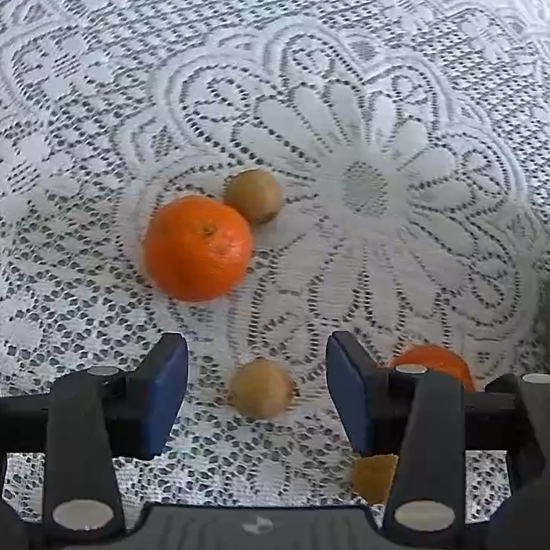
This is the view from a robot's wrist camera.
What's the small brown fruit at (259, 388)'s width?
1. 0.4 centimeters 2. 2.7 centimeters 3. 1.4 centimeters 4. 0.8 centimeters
2
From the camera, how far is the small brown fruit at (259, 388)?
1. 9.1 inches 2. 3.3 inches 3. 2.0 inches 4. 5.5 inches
1
